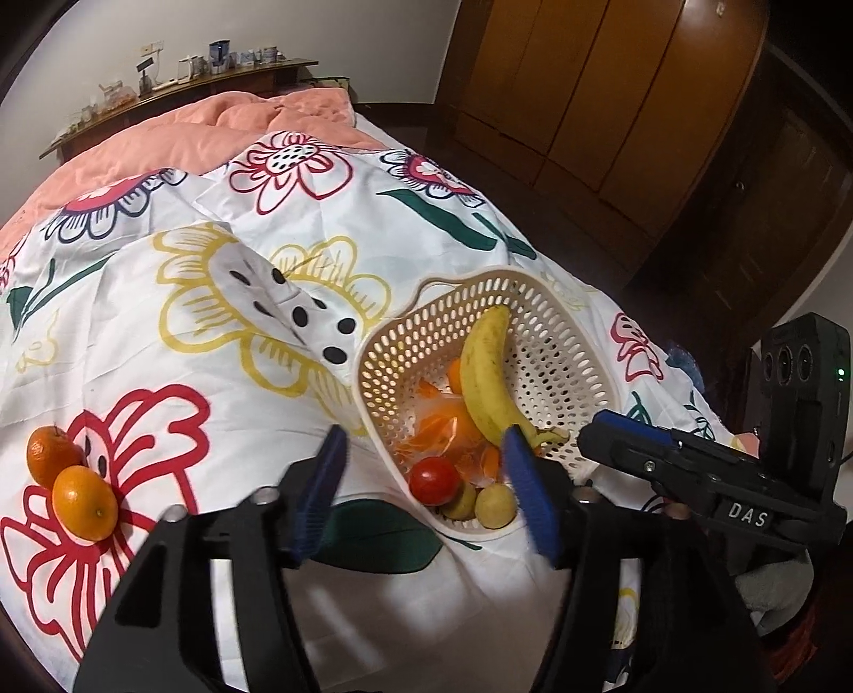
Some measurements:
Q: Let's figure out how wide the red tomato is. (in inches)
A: 1.2 inches.
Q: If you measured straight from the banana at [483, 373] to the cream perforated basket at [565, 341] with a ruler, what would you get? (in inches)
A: 3.2 inches.
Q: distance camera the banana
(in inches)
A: 8.5 inches.
